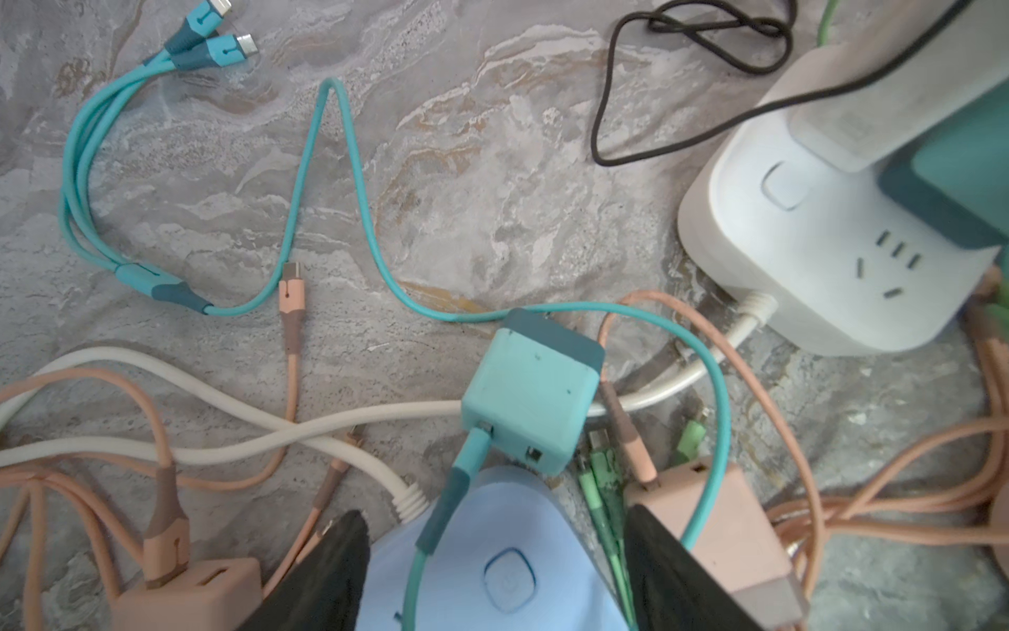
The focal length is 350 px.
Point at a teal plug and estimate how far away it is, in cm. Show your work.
Pixel: (534, 384)
Endpoints: (504, 452), (566, 329)
Size in the image = √((566 − 504)² + (452 − 329)²) = 138 px
Actual size ≈ 4.7 cm
Distance = focal length × actual size ÷ size in the image = 350 × 4.7 ÷ 138 = 11.9 cm
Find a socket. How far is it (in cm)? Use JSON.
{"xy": [793, 229], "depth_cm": 13.1}
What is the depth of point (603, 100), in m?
0.167
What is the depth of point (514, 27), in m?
0.183
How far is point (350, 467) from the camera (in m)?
0.157
